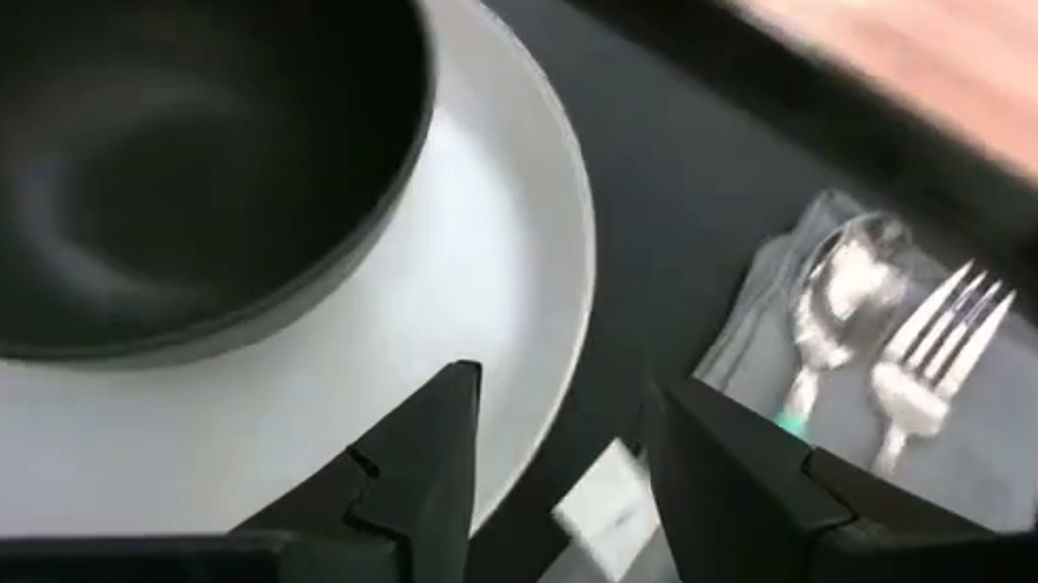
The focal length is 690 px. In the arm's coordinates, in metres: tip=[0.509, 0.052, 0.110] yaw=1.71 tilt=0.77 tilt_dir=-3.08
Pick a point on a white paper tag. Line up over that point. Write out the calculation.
White paper tag: at (605, 514)
Going straight down, the gripper lands at: (522, 479)
Error right in the image: about 0.023 m
Error up in the image: about -0.009 m
Image right, in the arm's axes = (cos(yaw), sin(yaw)) = (cos(1.71), sin(1.71)) = (-0.139, 0.990)
Image up, in the arm's axes = (-sin(yaw), cos(yaw)) = (-0.990, -0.139)
Move = error right * image right + error up * image up = 0.023 * (-0.139, 0.990) + (-0.009) * (-0.990, -0.139) = (0.006, 0.024) m
Goal = tip + move = (0.509, 0.052) + (0.006, 0.024) = (0.515, 0.076) m
Length of the move = sqrt(0.006^2 + 0.024^2) = 0.025 m
Lined up to begin with (within 0.02 m)? 0.025 >= 0.02, so no
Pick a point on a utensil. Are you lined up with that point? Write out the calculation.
Utensil: at (937, 346)
Going straight down, the gripper lands at: (522, 479)
Error right in the image: about 0.153 m
Error up in the image: about 0.051 m
Image right, in the arm's axes = (cos(yaw), sin(yaw)) = (cos(1.71), sin(1.71)) = (-0.139, 0.990)
Image up, in the arm's axes = (-sin(yaw), cos(yaw)) = (-0.990, -0.139)
Move = error right * image right + error up * image up = 0.153 * (-0.139, 0.990) + 0.051 * (-0.990, -0.139) = (-0.072, 0.144) m
Goal = tip + move = (0.509, 0.052) + (-0.072, 0.144) = (0.437, 0.196) m
Length of the move = sqrt((-0.072)^2 + 0.144^2) = 0.161 m
Lined up (within 0.02 m)? 0.161 >= 0.02, so no
